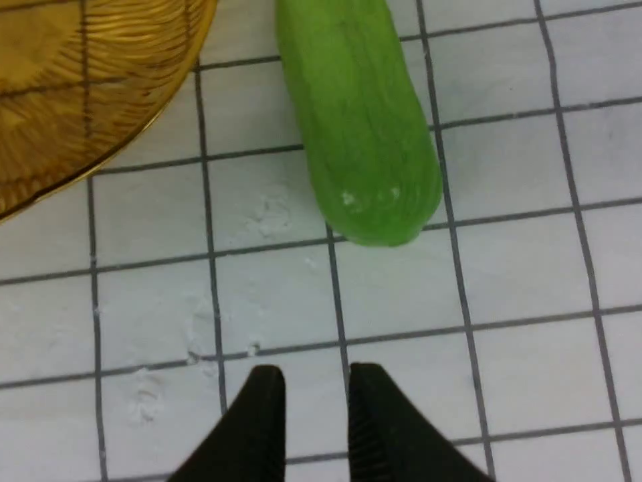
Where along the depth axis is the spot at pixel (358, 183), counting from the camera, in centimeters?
about 20.2 centimeters
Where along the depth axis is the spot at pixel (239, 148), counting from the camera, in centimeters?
about 25.0 centimeters
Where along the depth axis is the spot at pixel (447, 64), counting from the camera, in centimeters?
about 25.5 centimeters
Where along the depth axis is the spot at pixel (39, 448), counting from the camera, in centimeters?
about 22.8 centimeters
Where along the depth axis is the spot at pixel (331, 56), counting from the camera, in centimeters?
about 20.9 centimeters
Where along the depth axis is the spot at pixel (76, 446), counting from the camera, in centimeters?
about 22.8 centimeters
